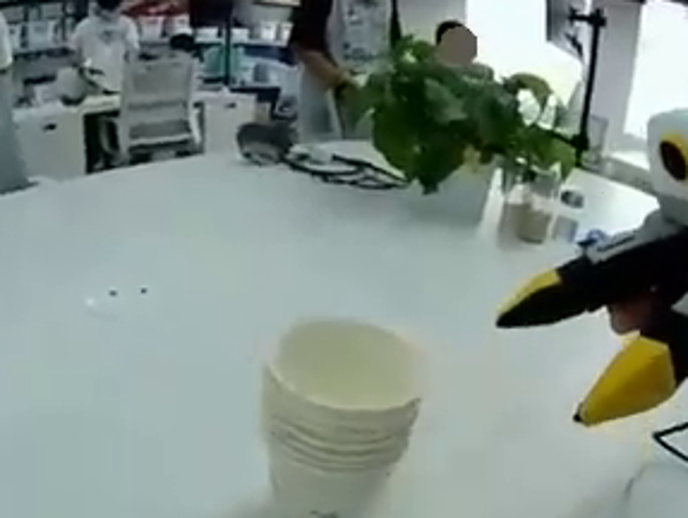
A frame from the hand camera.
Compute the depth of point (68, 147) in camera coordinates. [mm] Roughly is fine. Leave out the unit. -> 2467
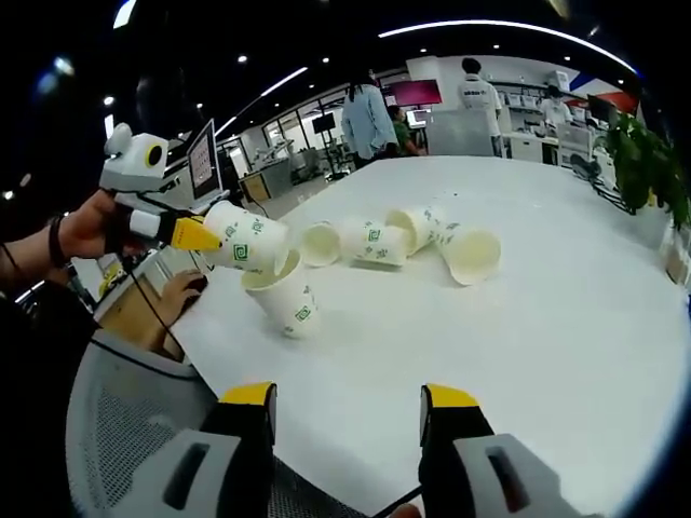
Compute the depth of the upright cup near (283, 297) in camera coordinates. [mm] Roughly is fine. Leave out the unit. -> 220
